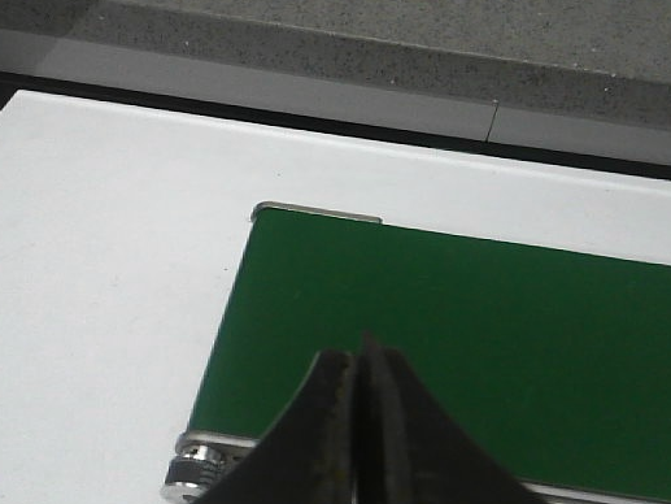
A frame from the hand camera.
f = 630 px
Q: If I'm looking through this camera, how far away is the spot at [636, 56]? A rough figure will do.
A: Roughly 50 centimeters.
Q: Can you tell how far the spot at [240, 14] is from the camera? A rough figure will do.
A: Roughly 50 centimeters.
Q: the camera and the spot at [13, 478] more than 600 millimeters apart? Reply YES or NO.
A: NO.
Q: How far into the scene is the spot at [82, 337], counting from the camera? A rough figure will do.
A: Roughly 41 centimeters.
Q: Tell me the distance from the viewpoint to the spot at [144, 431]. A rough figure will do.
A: Roughly 37 centimeters.
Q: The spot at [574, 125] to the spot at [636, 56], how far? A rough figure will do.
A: Roughly 7 centimeters.
